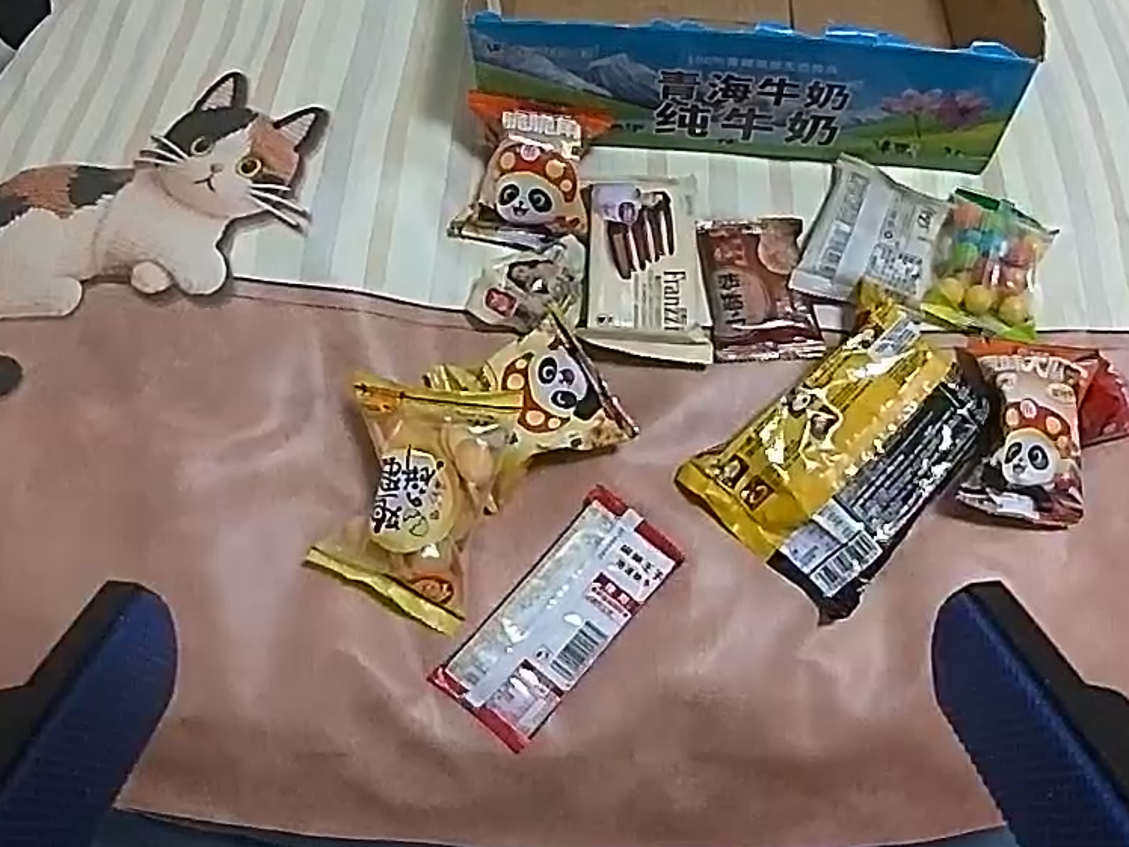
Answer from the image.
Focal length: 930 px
A gripper sweeps horizontally across the image from the right edge to the left edge. Which does it pass first, the brown packet near (x=753, y=286) or the red-and-white flat packet near (x=560, y=637)?
the brown packet
Pulling the cardboard box near (x=744, y=85) to centre it in the picture: is the leading edge its left or right side?
left
Looking from the camera, should the label 'the brown packet near (x=753, y=286) is on the right of the red-and-white flat packet near (x=560, y=637)' be rejected?
no
Drawing a vertical line through the panda packet near (x=1030, y=446), how many of the Franzzi wafer pack and the panda packet near (x=1030, y=446) lie strictly to its right in the picture: none or one?
none
Starting above the panda packet near (x=1030, y=446), does the gripper need to move right in the image to reach the Franzzi wafer pack?
no
